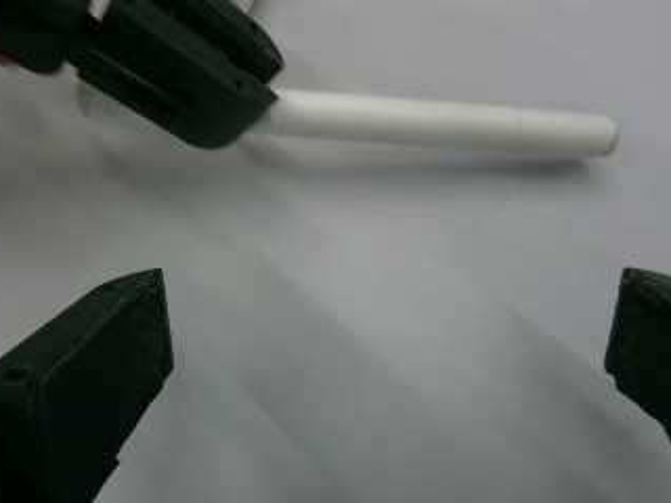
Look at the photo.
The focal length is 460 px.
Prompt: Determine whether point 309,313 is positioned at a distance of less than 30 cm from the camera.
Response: yes

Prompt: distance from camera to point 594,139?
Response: Estimated at 12.3 cm.

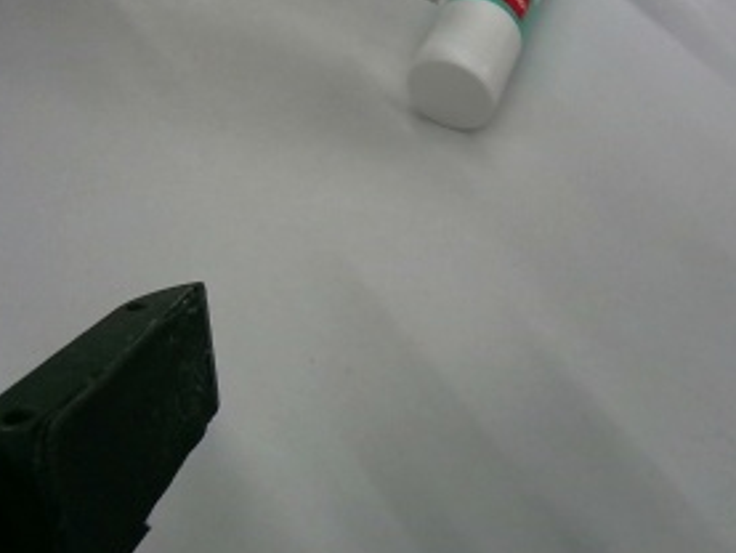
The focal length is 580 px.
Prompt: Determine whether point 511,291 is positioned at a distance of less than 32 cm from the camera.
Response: yes

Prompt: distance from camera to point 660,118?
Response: Estimated at 16.9 cm.

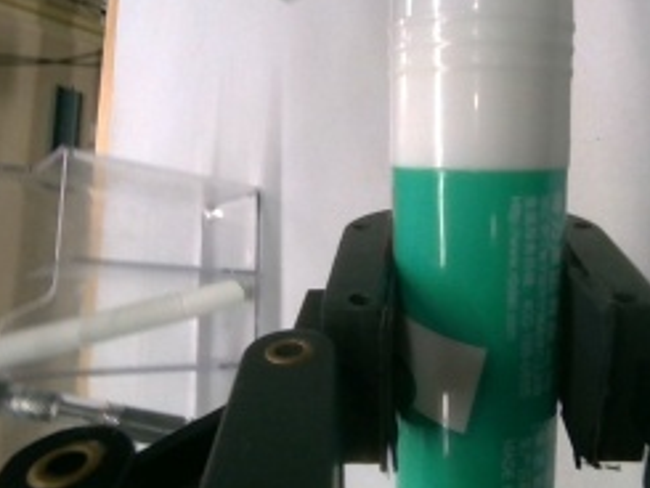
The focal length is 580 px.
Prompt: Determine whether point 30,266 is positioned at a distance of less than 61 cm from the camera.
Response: yes

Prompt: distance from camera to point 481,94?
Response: Estimated at 7.2 cm.

